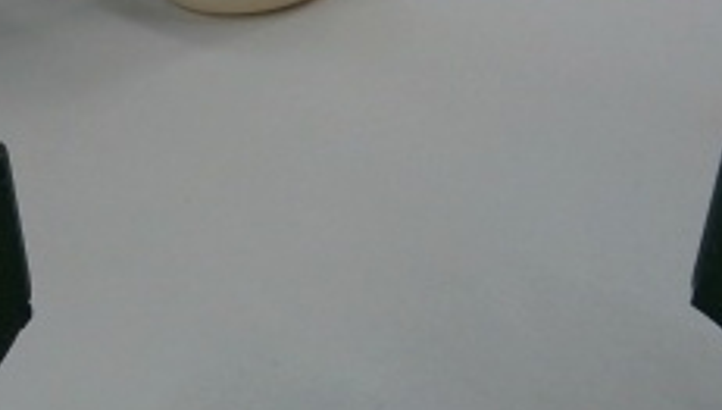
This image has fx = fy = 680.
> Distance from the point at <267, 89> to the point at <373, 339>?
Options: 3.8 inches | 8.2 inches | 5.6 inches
5.6 inches
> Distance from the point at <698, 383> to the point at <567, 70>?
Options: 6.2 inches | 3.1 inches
6.2 inches
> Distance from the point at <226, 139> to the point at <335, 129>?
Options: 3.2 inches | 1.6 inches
1.6 inches
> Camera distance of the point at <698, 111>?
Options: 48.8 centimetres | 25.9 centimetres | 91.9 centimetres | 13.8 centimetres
25.9 centimetres
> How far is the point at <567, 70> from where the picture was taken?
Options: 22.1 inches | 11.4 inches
11.4 inches
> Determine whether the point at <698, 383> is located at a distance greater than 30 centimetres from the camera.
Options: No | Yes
No
